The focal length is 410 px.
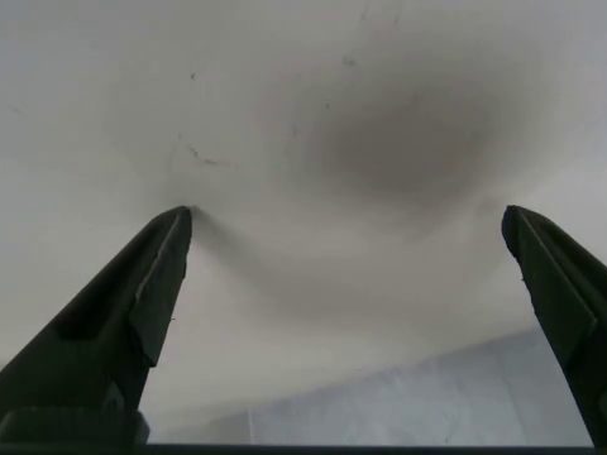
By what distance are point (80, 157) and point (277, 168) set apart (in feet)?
0.147

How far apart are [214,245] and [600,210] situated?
152 mm

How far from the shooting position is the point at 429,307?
0.803 feet

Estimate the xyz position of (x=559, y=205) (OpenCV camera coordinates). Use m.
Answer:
(0.096, -0.008, 0.151)

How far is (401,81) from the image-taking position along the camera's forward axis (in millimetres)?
89

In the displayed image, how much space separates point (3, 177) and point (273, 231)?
71 millimetres

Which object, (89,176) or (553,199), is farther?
(553,199)

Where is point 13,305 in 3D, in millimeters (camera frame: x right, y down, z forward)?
(-102, 27, 149)

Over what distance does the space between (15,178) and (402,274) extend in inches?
5.78

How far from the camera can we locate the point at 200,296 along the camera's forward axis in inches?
6.82

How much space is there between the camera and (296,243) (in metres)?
0.143

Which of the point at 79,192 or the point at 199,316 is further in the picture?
the point at 199,316

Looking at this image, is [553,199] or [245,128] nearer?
[245,128]

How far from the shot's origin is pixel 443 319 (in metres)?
0.274

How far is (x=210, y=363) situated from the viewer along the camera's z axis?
27.3cm

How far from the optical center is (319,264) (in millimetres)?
162

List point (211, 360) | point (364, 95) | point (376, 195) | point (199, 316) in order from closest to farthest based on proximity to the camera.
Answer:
point (364, 95)
point (376, 195)
point (199, 316)
point (211, 360)

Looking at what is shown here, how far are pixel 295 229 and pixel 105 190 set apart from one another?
5.7 cm

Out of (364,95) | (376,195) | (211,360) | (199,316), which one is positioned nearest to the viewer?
(364,95)

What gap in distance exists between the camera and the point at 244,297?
181mm

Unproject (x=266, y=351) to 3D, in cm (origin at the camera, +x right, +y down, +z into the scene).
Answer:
(-2.4, 8.0, 27.0)

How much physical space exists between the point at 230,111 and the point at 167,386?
0.285 metres

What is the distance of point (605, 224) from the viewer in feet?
0.575
